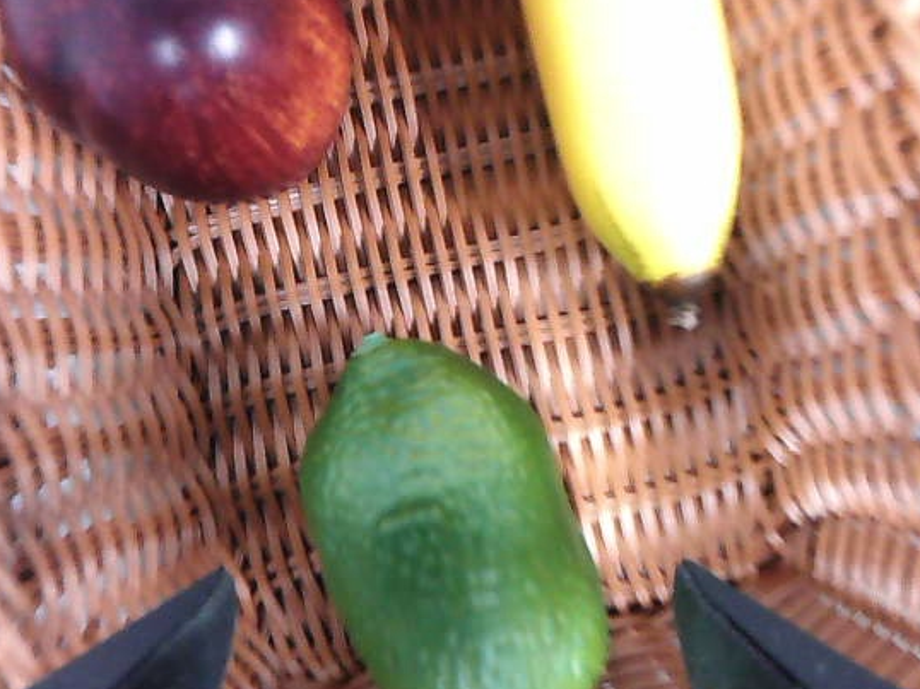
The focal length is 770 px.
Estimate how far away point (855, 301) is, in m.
0.157
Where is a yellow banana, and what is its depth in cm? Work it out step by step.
Position in the image: (642, 118)
Opposite edges: (564, 167), (742, 133)
Span in pixels = sqrt((742 - 564)^2 + (167 - 133)^2) = 181 px
True span ≈ 3.6 cm
Distance from the camera = focal length * true span / span in pixels = 770 * 3.6 / 181 = 15.3 cm
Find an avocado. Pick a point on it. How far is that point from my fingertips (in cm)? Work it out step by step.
Where the fingertips would meet: pixel (463, 587), depth ≈ 12.3 cm
Avocado: pixel (448, 546), depth ≈ 13.9 cm
Ahead = object depth - fingertip depth = 13.9 - 12.3 = 1.6 cm
Right of the fingertips ≈ -0.3 cm
Down from the fingertips ≈ -0.4 cm
Total distance = sqrt(ahead^2 + right^2 + down^2) = sqrt(1.6^2 + (-0.3)^2 + (-0.4)^2) = 1.7 cm
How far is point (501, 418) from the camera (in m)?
0.147
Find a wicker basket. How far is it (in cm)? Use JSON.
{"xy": [855, 419], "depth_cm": 16.3}
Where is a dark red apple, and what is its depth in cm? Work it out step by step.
Position in the image: (180, 84)
Opposite edges: (31, 95), (347, 95)
Span in pixels = 347 - 31 = 316 px
True span ≈ 6.1 cm
Distance from the camera = focal length * true span / span in pixels = 770 * 6.1 / 316 = 14.9 cm
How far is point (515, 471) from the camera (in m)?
0.142
